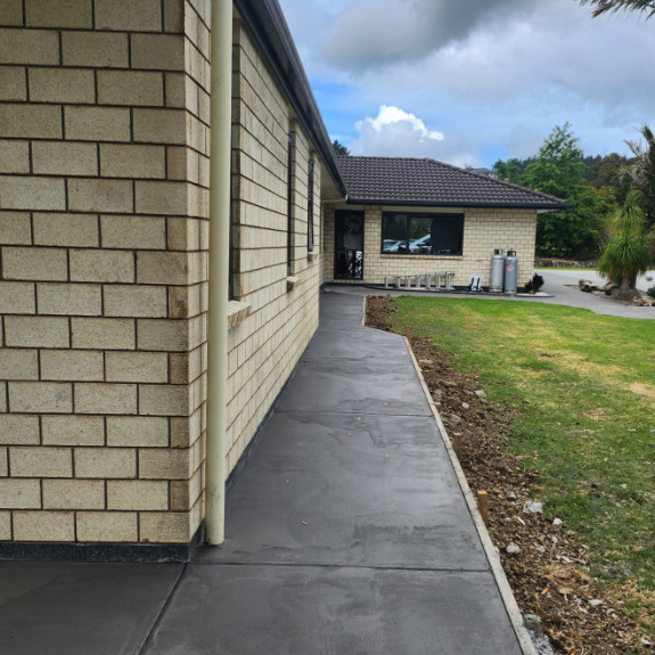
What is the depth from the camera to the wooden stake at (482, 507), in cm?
414.8
